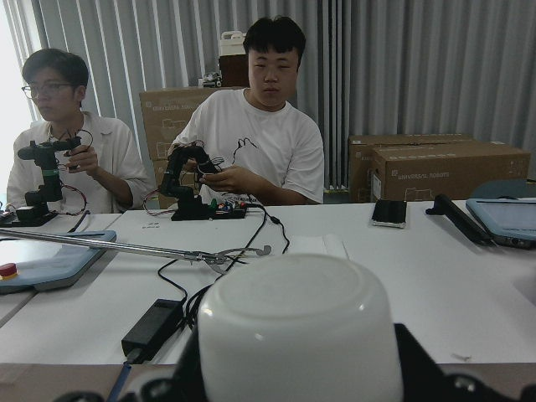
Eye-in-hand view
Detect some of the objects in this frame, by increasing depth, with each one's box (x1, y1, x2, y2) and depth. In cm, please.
- black power adapter: [121, 299, 183, 363], 59.3 cm
- red emergency stop button: [0, 263, 18, 281], 72.2 cm
- blue-grey plastic device: [0, 230, 116, 294], 76.4 cm
- blue-grey plastic device: [466, 198, 536, 249], 84.0 cm
- eyeglasses: [21, 83, 75, 100], 132.1 cm
- brown cardboard box: [372, 142, 530, 201], 248.2 cm
- brown cardboard box: [140, 87, 222, 161], 273.6 cm
- brown cardboard box: [348, 134, 474, 203], 291.5 cm

